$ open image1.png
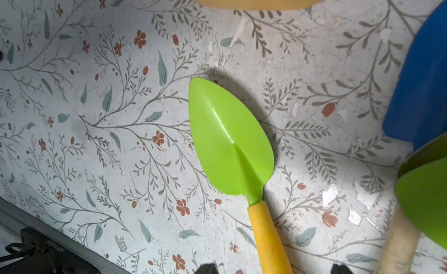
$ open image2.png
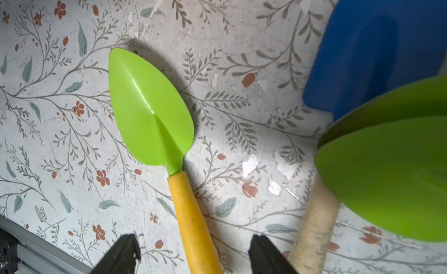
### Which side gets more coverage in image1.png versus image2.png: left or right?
left

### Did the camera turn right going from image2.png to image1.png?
no

